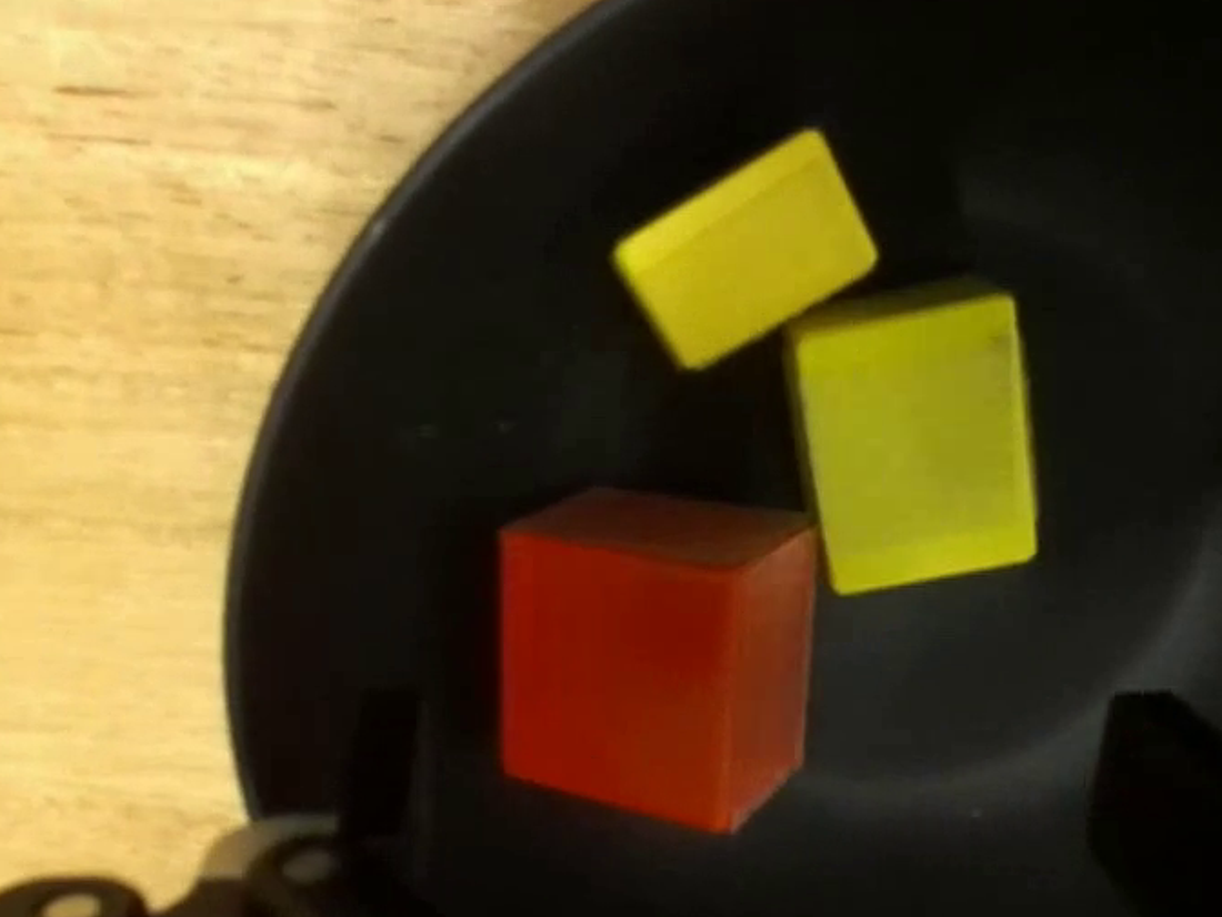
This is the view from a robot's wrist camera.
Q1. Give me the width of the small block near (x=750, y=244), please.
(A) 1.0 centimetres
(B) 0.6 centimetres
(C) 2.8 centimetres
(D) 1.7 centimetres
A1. (C)

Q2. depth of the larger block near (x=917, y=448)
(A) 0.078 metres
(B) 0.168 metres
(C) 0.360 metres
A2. (B)

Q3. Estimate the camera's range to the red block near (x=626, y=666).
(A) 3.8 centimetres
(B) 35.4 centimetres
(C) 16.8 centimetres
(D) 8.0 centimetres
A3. (C)

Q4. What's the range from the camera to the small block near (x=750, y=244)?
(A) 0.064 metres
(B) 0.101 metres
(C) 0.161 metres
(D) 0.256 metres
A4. (C)

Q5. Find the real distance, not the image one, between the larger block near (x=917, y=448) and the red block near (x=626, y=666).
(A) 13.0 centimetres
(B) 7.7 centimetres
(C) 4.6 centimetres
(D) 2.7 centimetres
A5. (C)

